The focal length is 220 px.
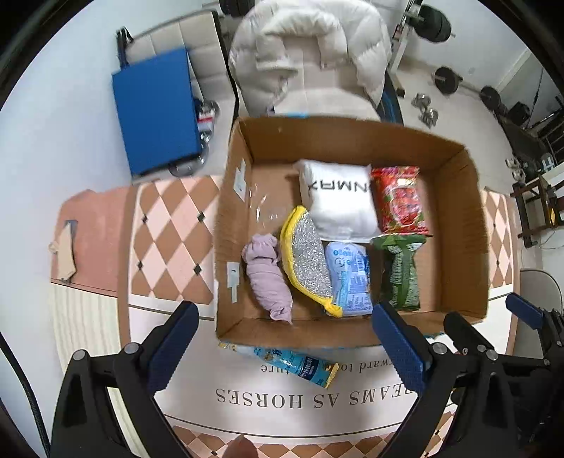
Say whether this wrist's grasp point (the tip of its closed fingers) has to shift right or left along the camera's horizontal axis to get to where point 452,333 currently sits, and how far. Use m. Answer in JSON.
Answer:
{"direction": "right", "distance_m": 0.112}

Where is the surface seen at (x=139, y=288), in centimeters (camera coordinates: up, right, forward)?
(-8.3, -24.9, 30.3)

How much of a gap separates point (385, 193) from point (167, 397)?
19.46 inches

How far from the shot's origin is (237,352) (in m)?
0.284

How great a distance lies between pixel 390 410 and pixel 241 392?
258 millimetres

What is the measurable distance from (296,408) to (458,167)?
1.464ft

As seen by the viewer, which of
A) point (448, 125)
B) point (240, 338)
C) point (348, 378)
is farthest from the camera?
point (448, 125)

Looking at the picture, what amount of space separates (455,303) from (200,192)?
0.440m

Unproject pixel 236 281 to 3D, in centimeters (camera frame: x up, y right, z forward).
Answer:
(-5.0, -5.8, 25.5)

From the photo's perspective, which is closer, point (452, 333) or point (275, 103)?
point (452, 333)

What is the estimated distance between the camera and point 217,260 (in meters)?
0.201

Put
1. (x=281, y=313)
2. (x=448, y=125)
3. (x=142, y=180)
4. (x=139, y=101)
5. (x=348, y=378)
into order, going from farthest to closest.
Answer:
(x=448, y=125), (x=142, y=180), (x=139, y=101), (x=348, y=378), (x=281, y=313)

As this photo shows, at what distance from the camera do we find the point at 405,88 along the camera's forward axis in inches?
47.06

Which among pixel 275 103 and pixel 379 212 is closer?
pixel 379 212

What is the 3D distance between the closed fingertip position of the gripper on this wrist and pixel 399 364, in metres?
0.079

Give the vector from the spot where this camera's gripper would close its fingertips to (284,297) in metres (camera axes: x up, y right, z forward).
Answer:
(-0.034, 0.001, 0.119)

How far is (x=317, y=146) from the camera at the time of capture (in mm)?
271

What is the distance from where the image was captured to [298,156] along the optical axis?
298 mm

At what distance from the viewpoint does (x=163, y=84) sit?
49.3 centimetres

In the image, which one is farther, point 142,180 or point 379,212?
point 142,180

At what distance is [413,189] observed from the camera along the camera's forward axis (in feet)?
0.879

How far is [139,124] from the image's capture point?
0.546m

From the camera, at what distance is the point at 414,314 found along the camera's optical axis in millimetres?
273

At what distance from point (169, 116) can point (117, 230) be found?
1.516 ft

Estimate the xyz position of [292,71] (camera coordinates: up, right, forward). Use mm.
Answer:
(584, 26, 582)

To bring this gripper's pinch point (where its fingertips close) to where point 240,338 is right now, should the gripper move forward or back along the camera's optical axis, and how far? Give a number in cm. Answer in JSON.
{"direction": "forward", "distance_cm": 6.5}

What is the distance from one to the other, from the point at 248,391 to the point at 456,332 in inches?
11.68
